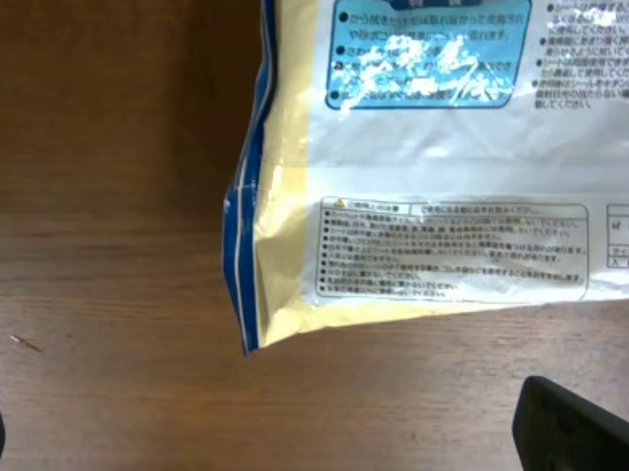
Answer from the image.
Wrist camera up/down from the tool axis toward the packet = up
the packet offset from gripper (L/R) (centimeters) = 7.9 to the right
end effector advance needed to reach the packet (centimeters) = 8.9
